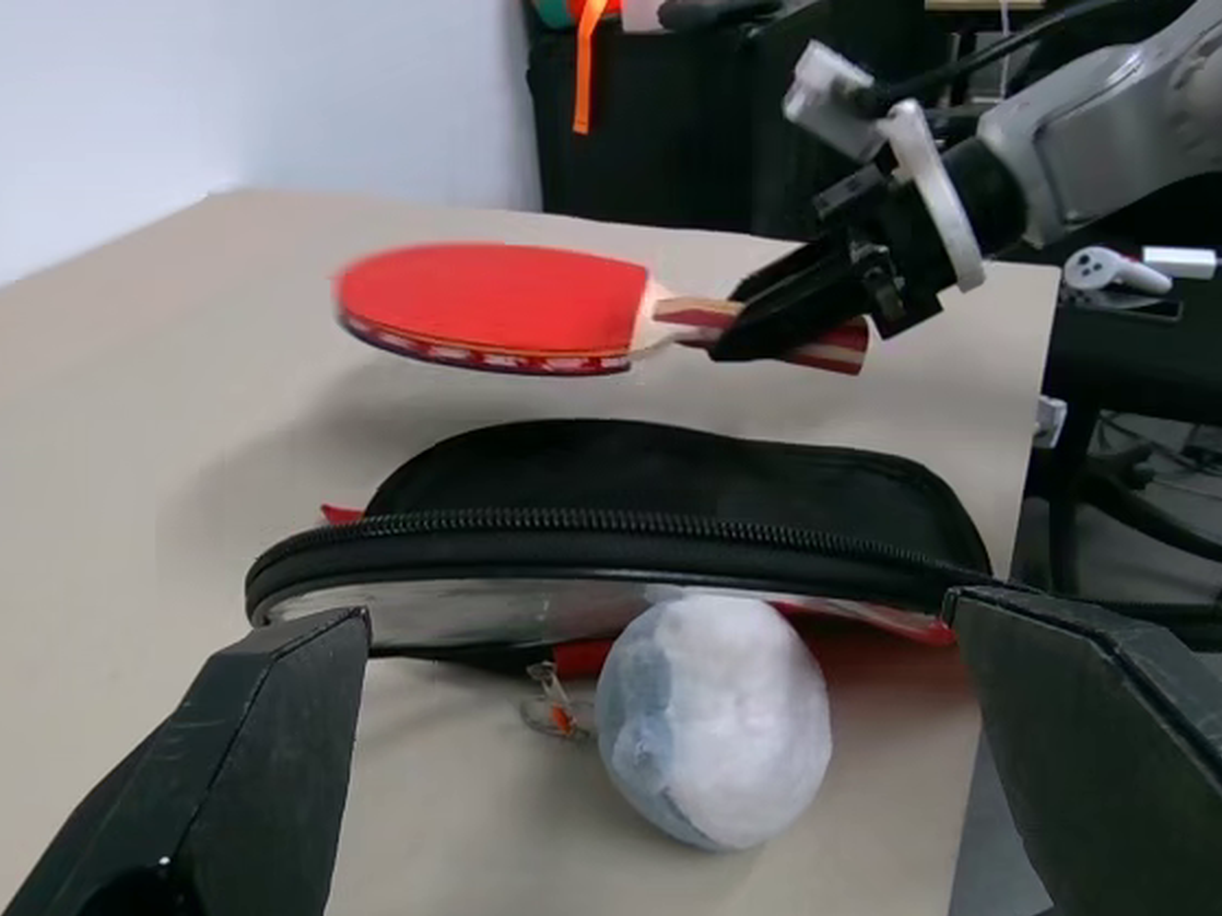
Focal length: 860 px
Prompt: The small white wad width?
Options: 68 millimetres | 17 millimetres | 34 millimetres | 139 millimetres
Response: 68 millimetres

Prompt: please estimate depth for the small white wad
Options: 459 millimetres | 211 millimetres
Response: 211 millimetres

